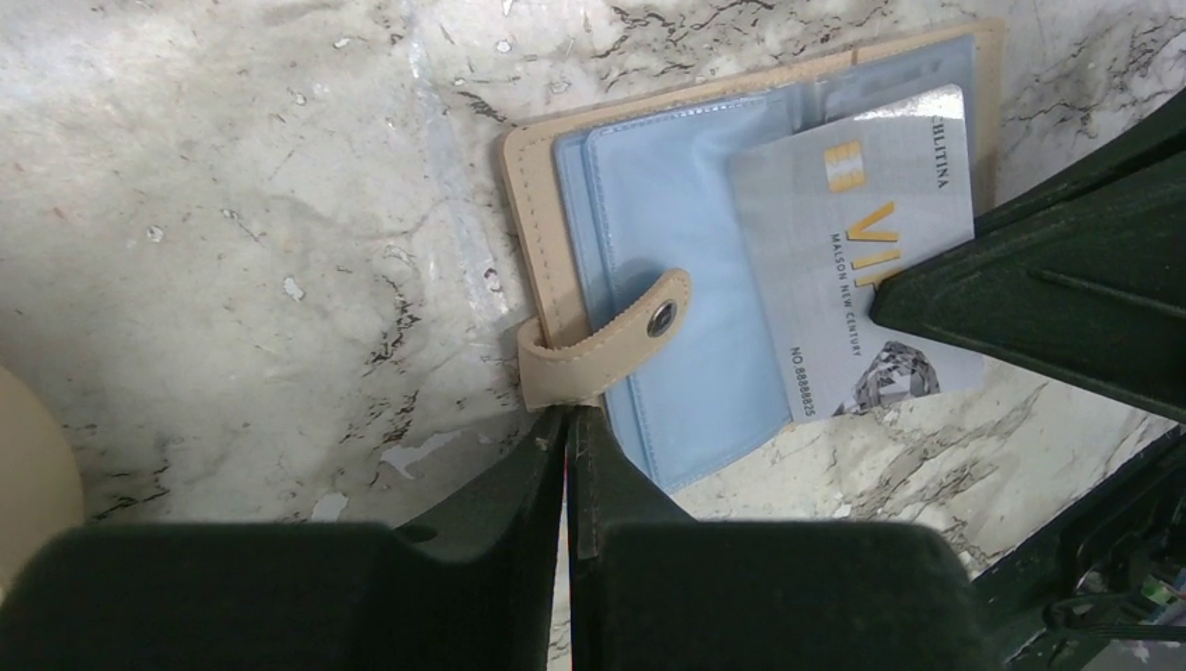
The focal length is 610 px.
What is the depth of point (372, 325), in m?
0.13
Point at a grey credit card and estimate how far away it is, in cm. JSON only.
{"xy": [853, 189], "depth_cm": 15.3}
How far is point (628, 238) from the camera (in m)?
0.14
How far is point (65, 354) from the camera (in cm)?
10.4
